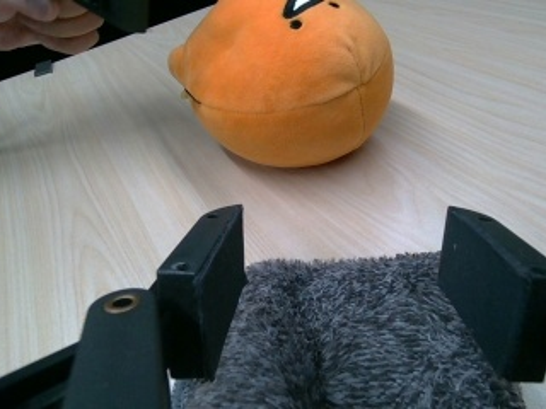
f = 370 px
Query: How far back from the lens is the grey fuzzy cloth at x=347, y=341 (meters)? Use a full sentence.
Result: The grey fuzzy cloth at x=347, y=341 sits 0.134 meters from the camera.
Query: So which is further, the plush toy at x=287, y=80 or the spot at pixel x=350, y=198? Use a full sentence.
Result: Of the pair the plush toy at x=287, y=80 and the spot at pixel x=350, y=198, the one farther out is the spot at pixel x=350, y=198.
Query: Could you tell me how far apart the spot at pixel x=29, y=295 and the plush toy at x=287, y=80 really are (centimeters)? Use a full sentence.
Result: distance from the spot at pixel x=29, y=295 to the plush toy at x=287, y=80 is roughly 19.5 centimeters
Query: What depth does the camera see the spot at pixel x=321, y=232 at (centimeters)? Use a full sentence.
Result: The spot at pixel x=321, y=232 appears at a camera distance of 21.6 centimeters.
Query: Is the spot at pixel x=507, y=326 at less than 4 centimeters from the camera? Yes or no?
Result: no
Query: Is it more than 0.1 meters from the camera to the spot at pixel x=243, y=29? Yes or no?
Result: yes
